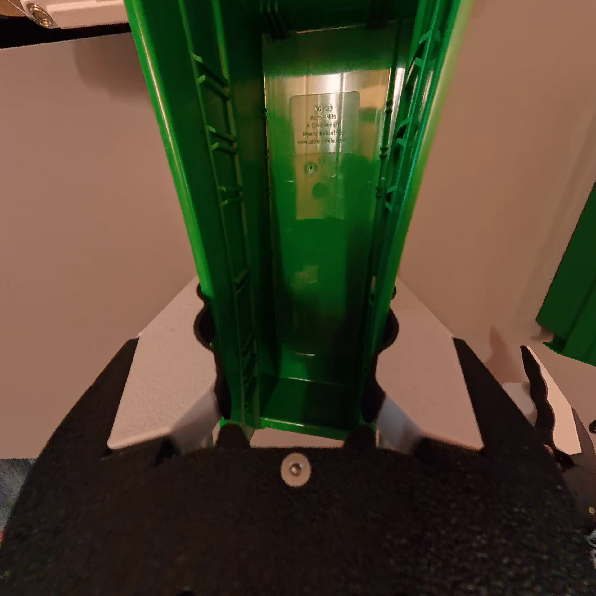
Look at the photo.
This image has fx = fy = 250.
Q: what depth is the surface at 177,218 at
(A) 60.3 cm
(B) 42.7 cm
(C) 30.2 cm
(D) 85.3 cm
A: (C) 30.2 cm
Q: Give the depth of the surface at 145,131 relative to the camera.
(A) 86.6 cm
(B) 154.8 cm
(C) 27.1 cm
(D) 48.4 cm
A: (C) 27.1 cm
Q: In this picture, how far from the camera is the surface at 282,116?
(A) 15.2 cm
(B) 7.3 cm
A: (A) 15.2 cm
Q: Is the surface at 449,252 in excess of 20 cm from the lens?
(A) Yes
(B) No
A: (A) Yes
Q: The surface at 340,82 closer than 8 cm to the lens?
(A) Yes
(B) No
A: (B) No
